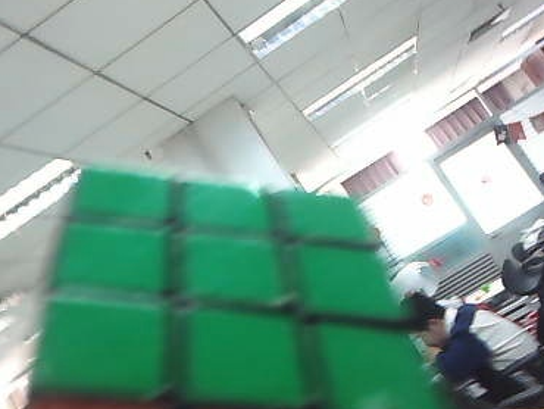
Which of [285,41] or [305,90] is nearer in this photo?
[285,41]

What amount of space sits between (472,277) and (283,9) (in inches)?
148.48

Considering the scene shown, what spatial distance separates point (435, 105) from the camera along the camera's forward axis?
7.186 metres

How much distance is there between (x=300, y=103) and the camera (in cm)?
521.1

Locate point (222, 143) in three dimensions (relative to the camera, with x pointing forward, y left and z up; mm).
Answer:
(4551, 338, 420)

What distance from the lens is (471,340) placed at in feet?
10.471

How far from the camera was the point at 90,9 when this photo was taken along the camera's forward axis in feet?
8.400

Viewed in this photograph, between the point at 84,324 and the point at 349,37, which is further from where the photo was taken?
the point at 349,37

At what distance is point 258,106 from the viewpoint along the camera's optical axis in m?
4.786

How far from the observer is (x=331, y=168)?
7042 millimetres

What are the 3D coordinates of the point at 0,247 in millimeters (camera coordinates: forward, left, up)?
(4570, 1872, -299)

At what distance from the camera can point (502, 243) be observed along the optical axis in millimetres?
6299

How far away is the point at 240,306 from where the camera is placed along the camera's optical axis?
0.103 meters

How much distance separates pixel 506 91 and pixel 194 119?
12.050ft

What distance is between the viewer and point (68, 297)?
0.098 metres

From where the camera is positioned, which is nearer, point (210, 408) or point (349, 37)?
point (210, 408)

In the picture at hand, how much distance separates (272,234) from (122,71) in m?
3.204

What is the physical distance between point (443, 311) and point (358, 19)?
73.65 inches

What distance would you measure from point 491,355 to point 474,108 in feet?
13.526

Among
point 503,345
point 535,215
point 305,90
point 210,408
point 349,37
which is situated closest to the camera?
point 210,408

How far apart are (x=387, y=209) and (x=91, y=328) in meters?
6.714

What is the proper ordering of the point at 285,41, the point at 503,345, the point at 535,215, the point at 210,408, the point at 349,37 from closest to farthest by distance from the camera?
the point at 210,408, the point at 503,345, the point at 285,41, the point at 349,37, the point at 535,215

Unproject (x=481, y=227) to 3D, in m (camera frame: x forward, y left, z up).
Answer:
(6.365, -1.960, -0.209)
